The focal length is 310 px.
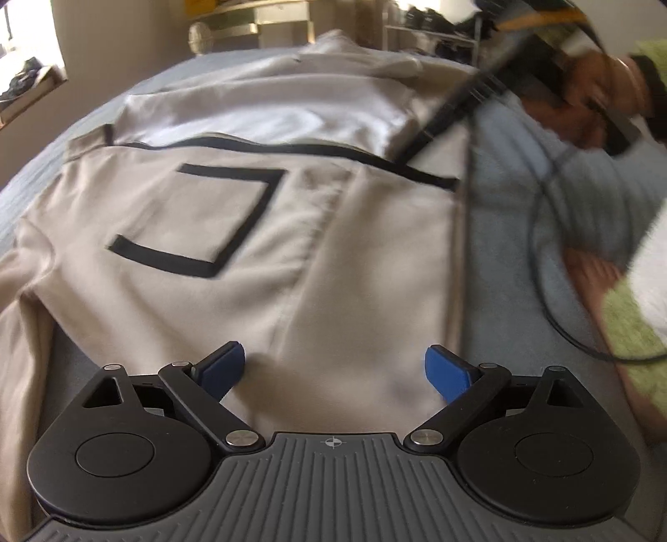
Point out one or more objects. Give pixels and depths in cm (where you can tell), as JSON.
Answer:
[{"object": "black cable", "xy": [533, 258]}, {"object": "grey-blue bed cover", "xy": [496, 234], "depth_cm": 20.3}]

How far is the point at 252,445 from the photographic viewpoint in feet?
0.200

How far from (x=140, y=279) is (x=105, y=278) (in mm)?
35

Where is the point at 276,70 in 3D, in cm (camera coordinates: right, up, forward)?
(-7.6, 26.6, 34.1)

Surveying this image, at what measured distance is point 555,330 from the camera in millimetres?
152

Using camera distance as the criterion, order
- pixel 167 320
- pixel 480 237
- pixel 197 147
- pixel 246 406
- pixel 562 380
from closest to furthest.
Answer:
pixel 562 380, pixel 246 406, pixel 167 320, pixel 480 237, pixel 197 147

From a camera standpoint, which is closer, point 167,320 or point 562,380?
point 562,380

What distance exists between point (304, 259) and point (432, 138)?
0.114 metres

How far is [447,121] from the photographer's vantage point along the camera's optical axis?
6.62 inches

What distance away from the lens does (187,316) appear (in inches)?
6.49

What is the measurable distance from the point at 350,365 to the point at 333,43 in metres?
0.498

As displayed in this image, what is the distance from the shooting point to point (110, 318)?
160 millimetres

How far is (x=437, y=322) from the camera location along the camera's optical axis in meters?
0.158

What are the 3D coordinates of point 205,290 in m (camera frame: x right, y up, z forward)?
(-0.076, -0.010, 0.175)

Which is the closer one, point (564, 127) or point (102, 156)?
point (564, 127)

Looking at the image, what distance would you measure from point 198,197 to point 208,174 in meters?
0.032

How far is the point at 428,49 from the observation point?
1245mm

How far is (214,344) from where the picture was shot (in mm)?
154
